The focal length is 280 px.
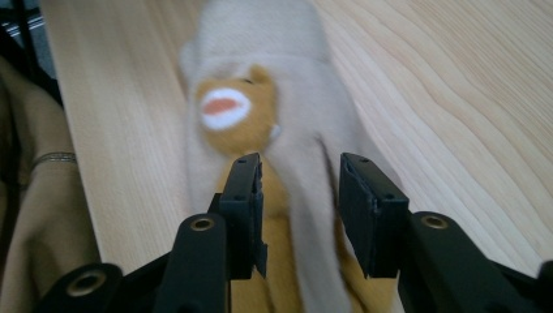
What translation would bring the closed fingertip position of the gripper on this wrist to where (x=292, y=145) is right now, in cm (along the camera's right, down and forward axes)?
(-0.1, -1.1, 1.7)

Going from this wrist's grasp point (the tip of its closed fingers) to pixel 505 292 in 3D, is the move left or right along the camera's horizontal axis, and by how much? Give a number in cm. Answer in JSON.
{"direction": "right", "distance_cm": 2.9}

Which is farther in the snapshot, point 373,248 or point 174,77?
point 174,77

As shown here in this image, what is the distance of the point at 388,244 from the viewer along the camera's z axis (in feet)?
0.236

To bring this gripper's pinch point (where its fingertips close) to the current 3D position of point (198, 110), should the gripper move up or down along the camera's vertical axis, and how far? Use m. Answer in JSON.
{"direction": "up", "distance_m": 0.029}

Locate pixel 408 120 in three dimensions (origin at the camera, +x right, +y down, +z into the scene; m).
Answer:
(0.084, -0.022, 0.178)

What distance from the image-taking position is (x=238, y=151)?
0.416 feet

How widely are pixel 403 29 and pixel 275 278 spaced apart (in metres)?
0.189

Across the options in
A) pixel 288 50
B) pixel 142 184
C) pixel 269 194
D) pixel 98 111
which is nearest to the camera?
pixel 269 194

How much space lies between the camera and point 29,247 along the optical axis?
172 millimetres

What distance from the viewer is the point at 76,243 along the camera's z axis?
0.190 m

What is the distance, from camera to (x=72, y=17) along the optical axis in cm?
23.3

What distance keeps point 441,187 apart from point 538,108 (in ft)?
0.269

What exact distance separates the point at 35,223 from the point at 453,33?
0.305 metres

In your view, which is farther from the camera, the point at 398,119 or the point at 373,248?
the point at 398,119

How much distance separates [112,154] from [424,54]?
0.221 metres

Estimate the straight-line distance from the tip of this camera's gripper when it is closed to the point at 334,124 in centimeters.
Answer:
3.7

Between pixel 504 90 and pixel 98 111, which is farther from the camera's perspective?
pixel 98 111

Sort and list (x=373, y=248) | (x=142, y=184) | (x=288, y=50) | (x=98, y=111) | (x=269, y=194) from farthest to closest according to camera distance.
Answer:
(x=98, y=111)
(x=142, y=184)
(x=288, y=50)
(x=269, y=194)
(x=373, y=248)

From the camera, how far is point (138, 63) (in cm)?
21.1

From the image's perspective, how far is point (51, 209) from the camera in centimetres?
18.6

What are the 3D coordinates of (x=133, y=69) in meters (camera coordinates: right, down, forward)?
(-0.106, -0.064, 0.209)

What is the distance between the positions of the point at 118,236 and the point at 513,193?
22.9 cm

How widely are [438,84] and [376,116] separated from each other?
0.048m

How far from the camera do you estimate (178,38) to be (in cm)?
21.6

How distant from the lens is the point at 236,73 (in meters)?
0.149

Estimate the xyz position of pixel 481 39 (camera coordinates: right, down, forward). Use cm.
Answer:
(14.1, -8.0, 19.3)
